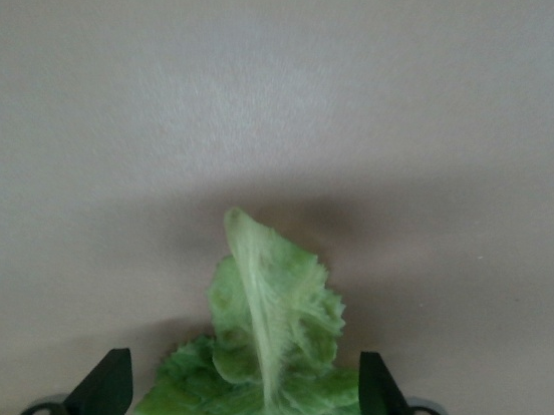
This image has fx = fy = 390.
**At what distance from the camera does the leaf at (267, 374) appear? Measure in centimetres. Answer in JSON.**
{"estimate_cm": 16.2}

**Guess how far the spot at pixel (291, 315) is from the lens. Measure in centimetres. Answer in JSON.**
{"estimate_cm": 16.3}

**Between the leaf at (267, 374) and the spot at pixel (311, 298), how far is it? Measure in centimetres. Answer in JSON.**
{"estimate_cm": 3.7}

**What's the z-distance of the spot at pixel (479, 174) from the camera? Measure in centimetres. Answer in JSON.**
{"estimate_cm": 17.5}

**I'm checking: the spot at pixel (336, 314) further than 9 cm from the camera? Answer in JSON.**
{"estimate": true}

